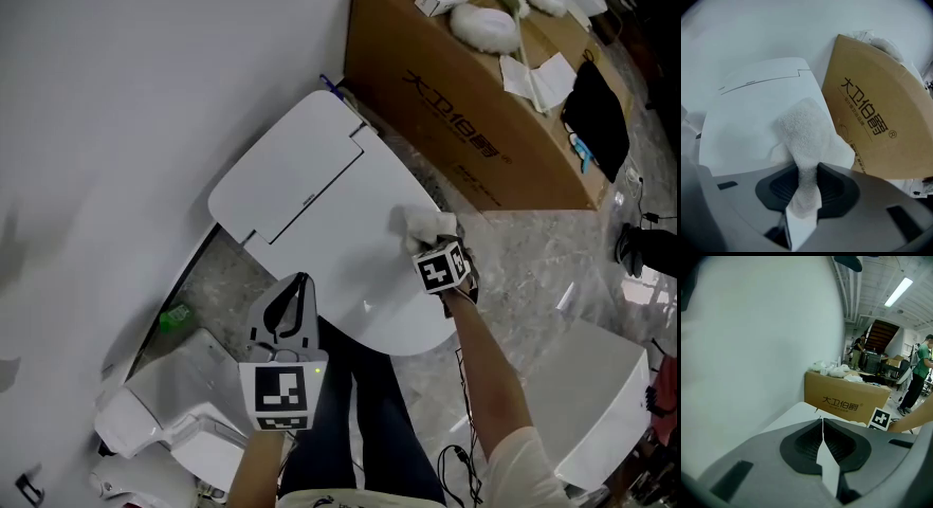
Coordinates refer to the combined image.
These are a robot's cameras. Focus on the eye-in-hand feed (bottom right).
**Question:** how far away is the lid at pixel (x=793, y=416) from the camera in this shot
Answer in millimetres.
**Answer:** Approximately 408 millimetres.

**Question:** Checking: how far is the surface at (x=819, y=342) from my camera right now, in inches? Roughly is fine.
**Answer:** Its depth is about 34 inches.

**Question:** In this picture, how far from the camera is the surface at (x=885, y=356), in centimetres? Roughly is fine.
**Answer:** About 202 centimetres.

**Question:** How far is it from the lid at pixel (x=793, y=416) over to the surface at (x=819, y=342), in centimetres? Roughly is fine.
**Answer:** Approximately 85 centimetres.

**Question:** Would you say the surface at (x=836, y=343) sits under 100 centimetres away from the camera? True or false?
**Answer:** False

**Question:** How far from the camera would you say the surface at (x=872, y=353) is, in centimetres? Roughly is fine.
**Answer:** That's 214 centimetres.

